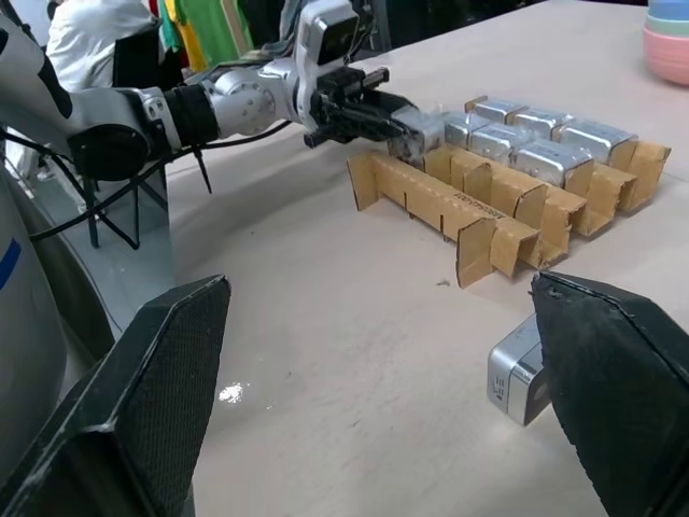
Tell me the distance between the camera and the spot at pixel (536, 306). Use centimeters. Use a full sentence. Along the camera's viewing axis, the spot at pixel (536, 306) is 9.7 centimeters out.
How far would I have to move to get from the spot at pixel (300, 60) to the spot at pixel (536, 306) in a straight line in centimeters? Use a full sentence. The 3D distance between the spot at pixel (300, 60) and the spot at pixel (536, 306) comes to 34.0 centimeters.
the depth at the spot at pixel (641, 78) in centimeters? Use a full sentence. Along the camera's viewing axis, the spot at pixel (641, 78) is 45.7 centimeters out.
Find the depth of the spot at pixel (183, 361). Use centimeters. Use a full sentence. Measured from the camera, the spot at pixel (183, 361) is 7.3 centimeters away.
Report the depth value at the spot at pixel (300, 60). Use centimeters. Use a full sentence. The distance between the lens and the spot at pixel (300, 60) is 37.2 centimeters.
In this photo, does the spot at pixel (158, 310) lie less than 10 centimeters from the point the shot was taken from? yep
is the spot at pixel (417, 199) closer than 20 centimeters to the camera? nope
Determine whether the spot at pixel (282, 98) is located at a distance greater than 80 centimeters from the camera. nope
